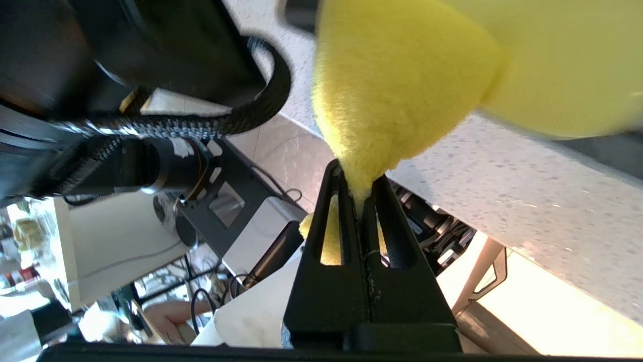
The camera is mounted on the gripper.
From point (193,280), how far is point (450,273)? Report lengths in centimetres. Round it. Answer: 193
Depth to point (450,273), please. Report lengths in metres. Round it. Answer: 1.02
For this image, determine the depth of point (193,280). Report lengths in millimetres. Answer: 2344
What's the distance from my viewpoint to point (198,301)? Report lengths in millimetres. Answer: 2287
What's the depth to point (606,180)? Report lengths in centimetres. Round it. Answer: 25
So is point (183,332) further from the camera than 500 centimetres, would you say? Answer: no
